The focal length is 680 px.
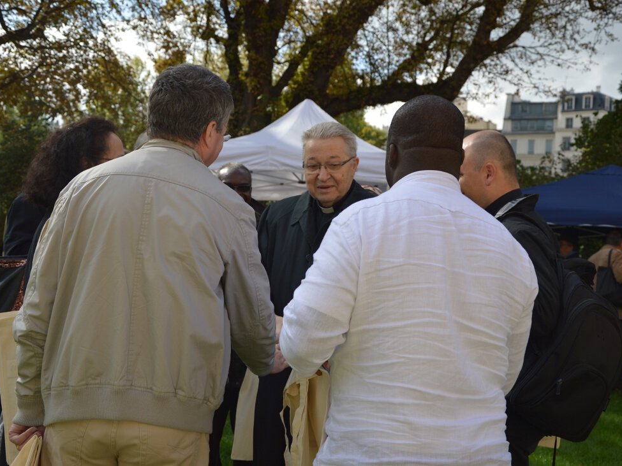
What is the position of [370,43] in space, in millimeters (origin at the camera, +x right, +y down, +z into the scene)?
(1500, -4789, 17145)

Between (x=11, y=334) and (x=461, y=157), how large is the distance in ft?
5.97

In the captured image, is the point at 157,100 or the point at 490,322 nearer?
the point at 490,322

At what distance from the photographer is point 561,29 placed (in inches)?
682

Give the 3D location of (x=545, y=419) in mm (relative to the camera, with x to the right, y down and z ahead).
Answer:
(880, 700, 2537)

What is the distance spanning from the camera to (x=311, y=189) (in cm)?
377

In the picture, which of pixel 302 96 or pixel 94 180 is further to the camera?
pixel 302 96

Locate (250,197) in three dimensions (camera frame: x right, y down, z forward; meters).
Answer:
(-0.46, -0.27, 5.16)

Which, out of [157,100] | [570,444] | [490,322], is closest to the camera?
[490,322]

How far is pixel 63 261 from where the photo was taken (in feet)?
6.74

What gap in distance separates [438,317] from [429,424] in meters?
0.28

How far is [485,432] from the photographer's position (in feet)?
5.93

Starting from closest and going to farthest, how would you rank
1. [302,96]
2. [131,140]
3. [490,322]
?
[490,322] < [302,96] < [131,140]

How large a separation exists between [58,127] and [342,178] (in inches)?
58.8

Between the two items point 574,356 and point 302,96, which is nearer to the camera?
point 574,356

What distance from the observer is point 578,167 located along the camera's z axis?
17.8 metres

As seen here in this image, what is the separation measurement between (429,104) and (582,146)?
78.7 feet

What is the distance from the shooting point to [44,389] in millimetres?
2046

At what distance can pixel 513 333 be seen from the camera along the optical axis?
2.08m

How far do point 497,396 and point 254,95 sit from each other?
14.8m

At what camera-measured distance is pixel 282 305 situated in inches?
140

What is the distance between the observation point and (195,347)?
1.99 metres

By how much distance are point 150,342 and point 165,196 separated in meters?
0.43
